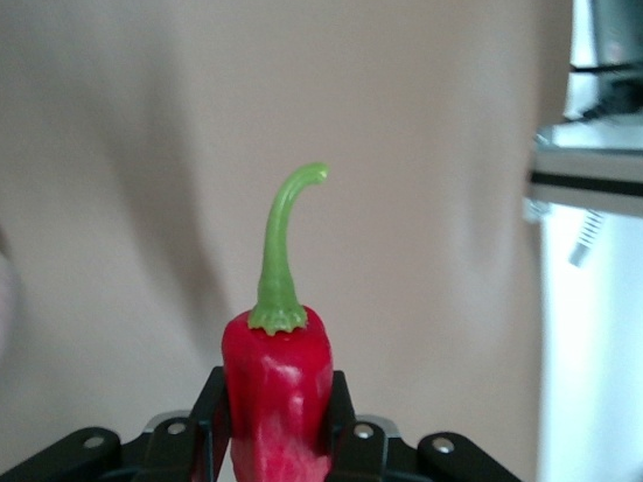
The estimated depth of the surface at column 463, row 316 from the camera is 0.369 meters.
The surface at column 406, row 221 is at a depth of 0.326 meters.
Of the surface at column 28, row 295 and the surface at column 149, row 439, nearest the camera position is the surface at column 149, row 439.
